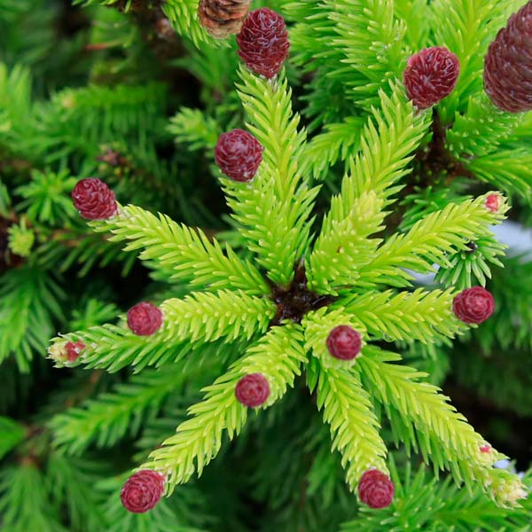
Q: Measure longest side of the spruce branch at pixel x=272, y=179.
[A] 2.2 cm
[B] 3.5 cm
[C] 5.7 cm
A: [C] 5.7 cm
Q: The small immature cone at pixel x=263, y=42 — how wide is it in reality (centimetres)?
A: 1.4 cm
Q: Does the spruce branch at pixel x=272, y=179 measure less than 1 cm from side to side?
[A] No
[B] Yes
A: [A] No
